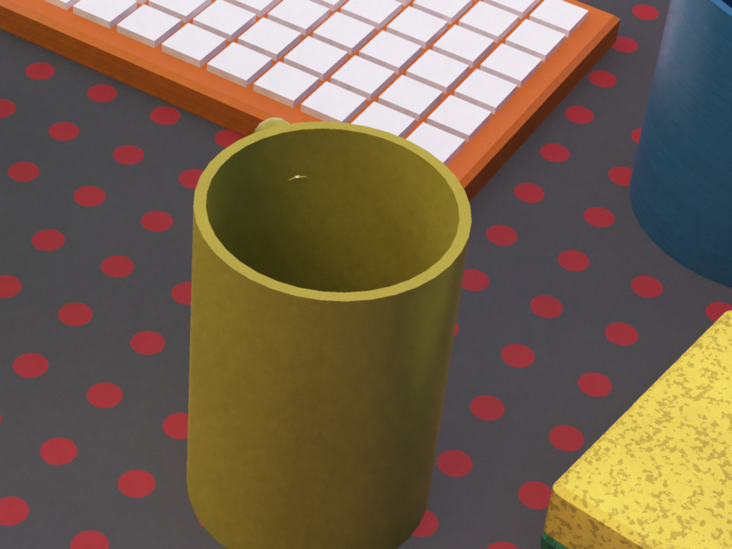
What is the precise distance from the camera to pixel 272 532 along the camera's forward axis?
1.604ft

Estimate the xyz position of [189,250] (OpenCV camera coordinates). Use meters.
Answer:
(-0.056, -0.008, 0.591)

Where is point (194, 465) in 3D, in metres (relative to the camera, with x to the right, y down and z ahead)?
(-0.046, 0.051, 0.500)

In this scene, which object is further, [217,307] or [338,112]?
[338,112]

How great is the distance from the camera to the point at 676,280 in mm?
599

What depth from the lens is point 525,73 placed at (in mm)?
648

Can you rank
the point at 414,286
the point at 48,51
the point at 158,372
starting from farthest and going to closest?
the point at 48,51, the point at 158,372, the point at 414,286

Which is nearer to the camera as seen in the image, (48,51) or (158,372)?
(158,372)

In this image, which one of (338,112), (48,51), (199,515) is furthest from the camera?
(48,51)

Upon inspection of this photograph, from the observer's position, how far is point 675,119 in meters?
0.583

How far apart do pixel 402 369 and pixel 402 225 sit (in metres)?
0.052

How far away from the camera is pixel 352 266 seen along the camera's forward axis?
0.510 meters

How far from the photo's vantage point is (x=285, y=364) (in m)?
0.447

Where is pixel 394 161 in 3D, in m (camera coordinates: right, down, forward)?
(0.007, -0.029, 0.482)

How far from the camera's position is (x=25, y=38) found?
0.665 metres

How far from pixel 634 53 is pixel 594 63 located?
0.021 m

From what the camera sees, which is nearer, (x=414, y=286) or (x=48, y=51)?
(x=414, y=286)

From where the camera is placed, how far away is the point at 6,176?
0.611m

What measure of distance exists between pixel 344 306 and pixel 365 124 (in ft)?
0.640

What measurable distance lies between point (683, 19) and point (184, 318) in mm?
177

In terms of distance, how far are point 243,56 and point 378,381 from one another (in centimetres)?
21.9

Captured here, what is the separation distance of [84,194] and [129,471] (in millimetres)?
122

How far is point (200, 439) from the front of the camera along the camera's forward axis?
0.489 meters
